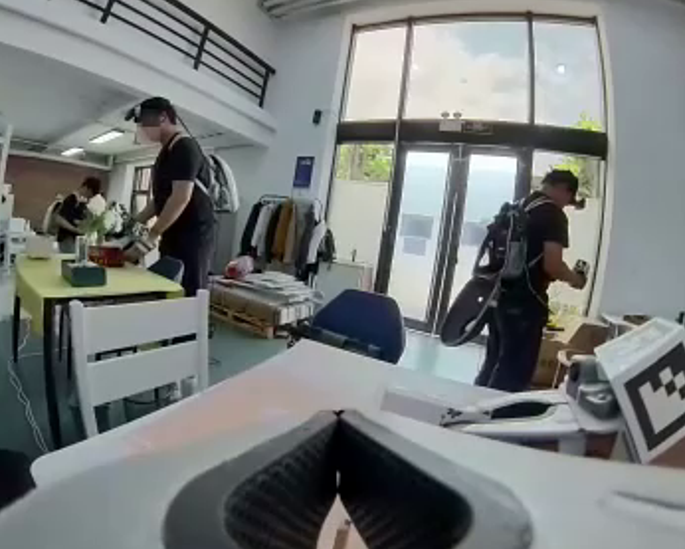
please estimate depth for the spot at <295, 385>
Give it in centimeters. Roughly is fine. 60 cm.
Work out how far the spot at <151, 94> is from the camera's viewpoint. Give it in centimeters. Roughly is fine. 249 cm.
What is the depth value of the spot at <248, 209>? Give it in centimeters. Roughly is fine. 440 cm.
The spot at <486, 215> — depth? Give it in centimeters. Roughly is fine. 334 cm.
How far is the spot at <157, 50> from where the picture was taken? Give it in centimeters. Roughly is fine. 234 cm.
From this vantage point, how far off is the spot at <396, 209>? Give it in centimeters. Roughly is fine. 383 cm.
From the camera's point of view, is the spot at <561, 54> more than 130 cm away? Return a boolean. True
